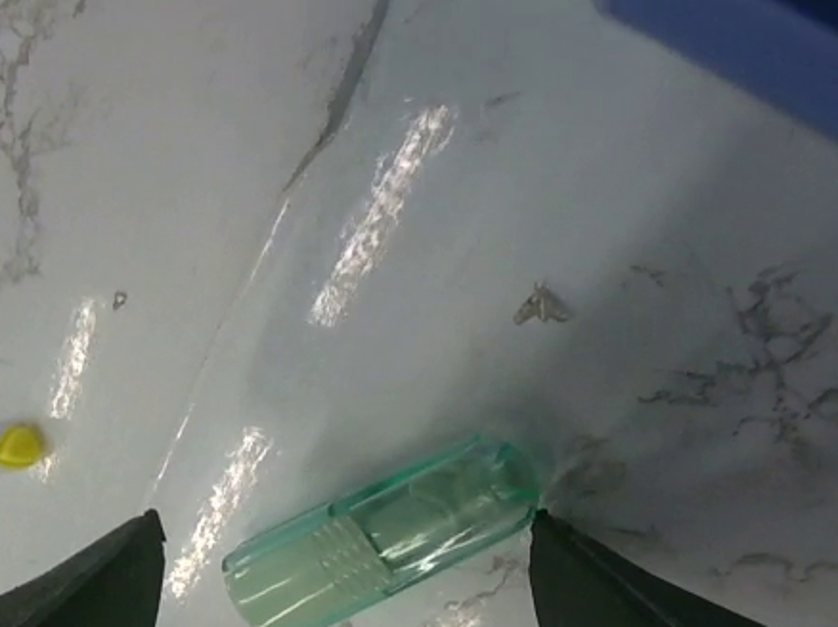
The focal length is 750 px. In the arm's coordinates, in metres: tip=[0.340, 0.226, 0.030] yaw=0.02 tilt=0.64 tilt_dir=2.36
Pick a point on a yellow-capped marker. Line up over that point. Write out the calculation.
Yellow-capped marker: at (10, 446)
Spot straight below the gripper: (375, 500)
Gap right in the image ≈ -0.114 m
Gap up in the image ≈ -0.011 m, after correcting for the viewing angle (in raw pixels, the point is above the landing spot)
Image right, in the arm's axes = (cos(yaw), sin(yaw)) = (cos(0.02), sin(0.02)) = (1.000, 0.020)
Image up, in the arm's axes = (-sin(yaw), cos(yaw)) = (-0.020, 1.000)
Move = gap right * image right + gap up * image up = -0.114 * (1.000, 0.020) + (-0.011) * (-0.020, 1.000) = (-0.114, -0.013) m
Target = tip + move = (0.340, 0.226) + (-0.114, -0.013) = (0.226, 0.213) m
Distance to move = sqrt((-0.114)^2 + (-0.013)^2) = 0.115 m
Lined up before the move (within 0.02 m)? 0.115 >= 0.02, so no
